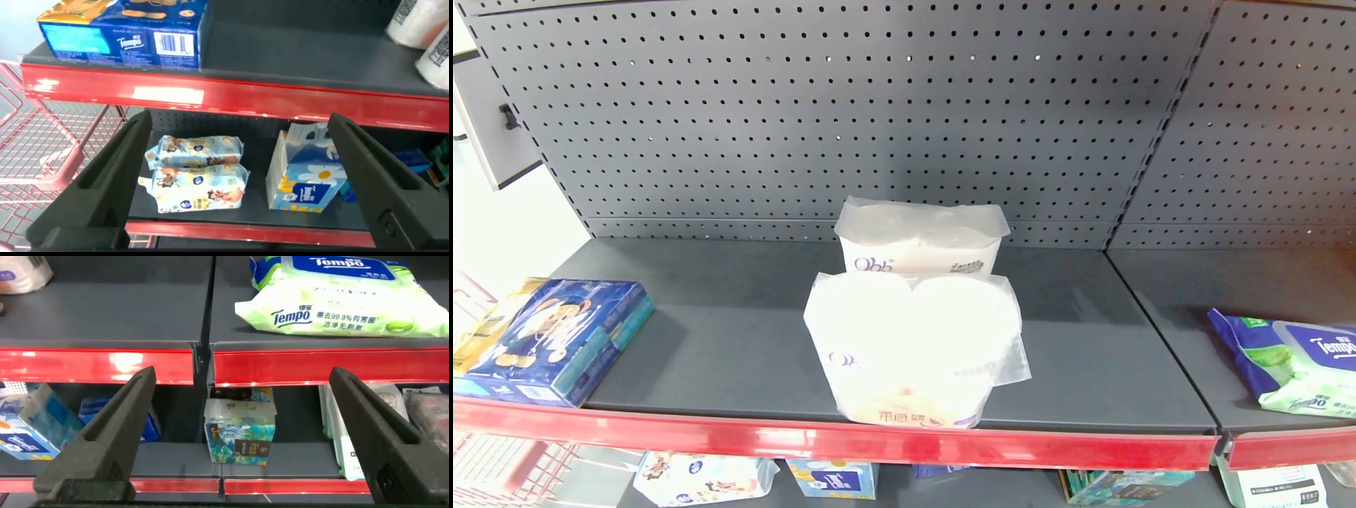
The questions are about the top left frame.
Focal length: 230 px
Input: Estimate the distance from the camera to the blue flowered tissue box seen at (305, 174).
Output: 470 mm
Input: Find the depth of the spot at (273, 208).
Output: 583 mm
Input: The spot at (324, 54) and the spot at (219, 165): which is further from the camera?
Output: the spot at (219, 165)
Input: Which is closer to where the photo was taken from, the spot at (383, 166) or the spot at (384, 118)?
Output: the spot at (383, 166)
Input: Let me know the depth of the spot at (207, 73).
Output: 255 mm
Input: Depth estimate for the spot at (201, 35), please.
Output: 236 mm
